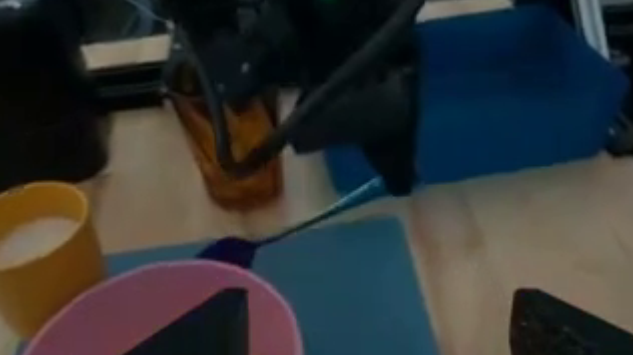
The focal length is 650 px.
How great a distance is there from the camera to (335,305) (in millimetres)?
445

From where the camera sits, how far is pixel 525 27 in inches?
25.85

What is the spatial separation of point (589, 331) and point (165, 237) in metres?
0.470

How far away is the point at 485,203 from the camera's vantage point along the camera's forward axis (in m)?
0.518

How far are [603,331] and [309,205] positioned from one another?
0.458 metres

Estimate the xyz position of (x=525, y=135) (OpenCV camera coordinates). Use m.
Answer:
(0.171, -0.034, 0.529)

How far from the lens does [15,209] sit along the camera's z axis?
41.4 cm

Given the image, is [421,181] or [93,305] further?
[421,181]

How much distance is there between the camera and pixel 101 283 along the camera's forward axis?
0.377 metres

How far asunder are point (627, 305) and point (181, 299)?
0.948 ft

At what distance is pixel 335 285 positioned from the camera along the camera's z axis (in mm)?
459

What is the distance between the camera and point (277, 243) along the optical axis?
0.503m

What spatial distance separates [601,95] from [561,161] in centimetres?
6.4

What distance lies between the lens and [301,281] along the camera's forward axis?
467mm

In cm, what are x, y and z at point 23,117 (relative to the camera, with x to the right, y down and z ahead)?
(-25.0, -5.1, 56.0)

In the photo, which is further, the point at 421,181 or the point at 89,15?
the point at 89,15

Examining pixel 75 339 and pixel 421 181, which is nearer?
pixel 75 339
